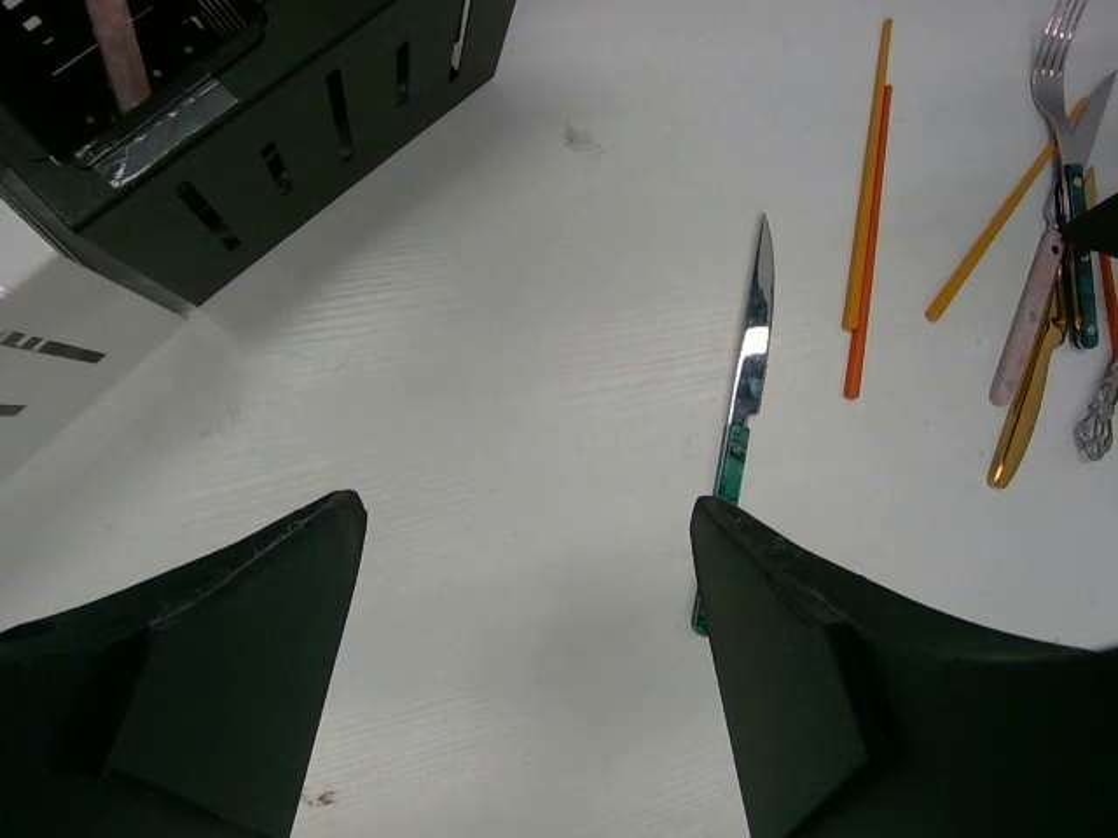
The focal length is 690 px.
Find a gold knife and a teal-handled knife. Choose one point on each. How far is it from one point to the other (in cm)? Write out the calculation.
Gold knife: pixel (1022, 418), depth ≈ 41.4 cm
Teal-handled knife: pixel (752, 367), depth ≈ 37.6 cm
Difference in the image plane ≈ 18.1 cm
Depth difference = 41.4 - 37.6 = 3.8 cm
Straight-line distance = √(difference in the image plane² + depth difference²) = √(18.1² + 3.8²) = 18.5 cm
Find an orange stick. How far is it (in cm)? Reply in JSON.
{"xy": [856, 362], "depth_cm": 38.7}
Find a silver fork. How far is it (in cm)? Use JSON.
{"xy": [1050, 61], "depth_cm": 42.2}
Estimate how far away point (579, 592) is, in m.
0.355
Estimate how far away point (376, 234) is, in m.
0.335
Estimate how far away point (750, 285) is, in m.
0.377
